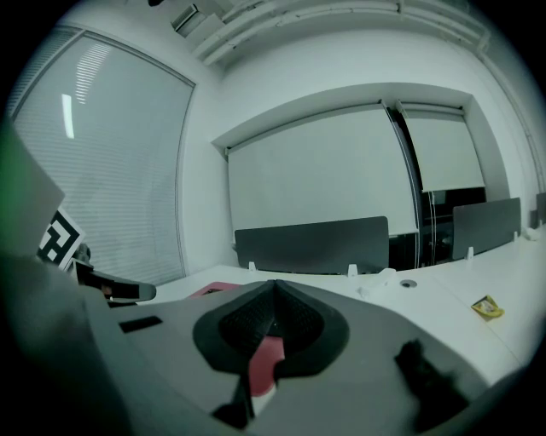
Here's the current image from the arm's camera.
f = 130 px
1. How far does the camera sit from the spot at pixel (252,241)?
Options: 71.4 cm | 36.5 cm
71.4 cm
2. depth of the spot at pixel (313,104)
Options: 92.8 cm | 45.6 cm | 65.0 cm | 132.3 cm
65.0 cm
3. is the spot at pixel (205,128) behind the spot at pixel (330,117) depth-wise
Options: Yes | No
Yes
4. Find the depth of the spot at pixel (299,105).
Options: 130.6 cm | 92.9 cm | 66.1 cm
66.1 cm
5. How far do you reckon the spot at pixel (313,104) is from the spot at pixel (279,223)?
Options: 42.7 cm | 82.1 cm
82.1 cm
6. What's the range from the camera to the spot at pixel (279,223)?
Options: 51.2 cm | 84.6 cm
84.6 cm
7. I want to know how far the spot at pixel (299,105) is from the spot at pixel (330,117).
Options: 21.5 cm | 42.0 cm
21.5 cm
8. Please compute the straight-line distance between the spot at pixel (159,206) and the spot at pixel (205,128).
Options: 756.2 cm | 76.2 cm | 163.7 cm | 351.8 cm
76.2 cm
